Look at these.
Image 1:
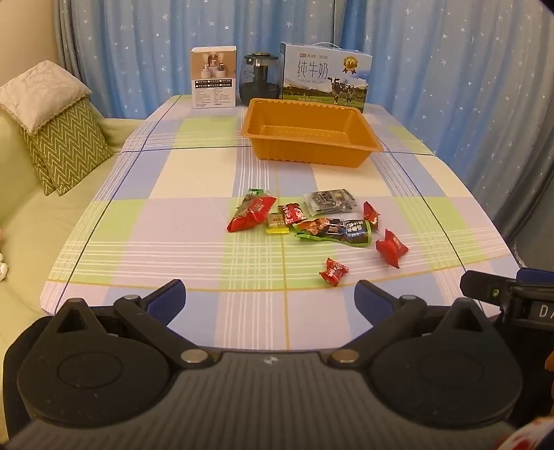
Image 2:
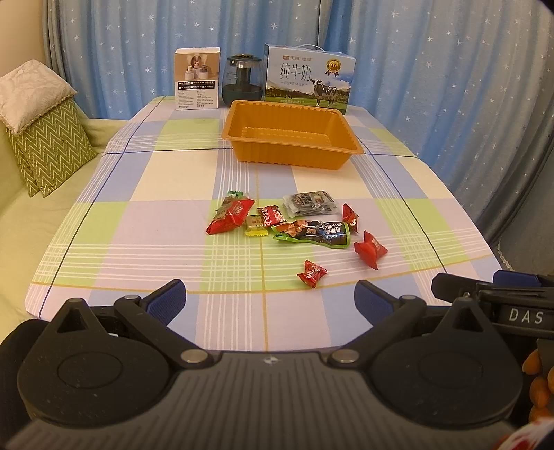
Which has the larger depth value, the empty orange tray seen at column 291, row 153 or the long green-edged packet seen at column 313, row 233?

That's the empty orange tray.

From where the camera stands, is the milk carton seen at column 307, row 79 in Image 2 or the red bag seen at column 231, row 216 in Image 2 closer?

The red bag, by the look of it.

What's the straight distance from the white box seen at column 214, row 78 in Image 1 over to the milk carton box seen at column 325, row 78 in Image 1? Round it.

That's roughly 33 centimeters.

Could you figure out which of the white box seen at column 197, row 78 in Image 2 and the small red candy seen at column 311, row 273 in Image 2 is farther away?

My answer is the white box.

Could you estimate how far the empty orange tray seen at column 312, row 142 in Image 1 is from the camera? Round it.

44 centimeters, roughly.

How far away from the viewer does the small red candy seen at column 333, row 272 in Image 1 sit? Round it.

30 centimeters from the camera.

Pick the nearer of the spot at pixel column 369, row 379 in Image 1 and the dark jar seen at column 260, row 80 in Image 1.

The spot at pixel column 369, row 379 in Image 1 is in front.

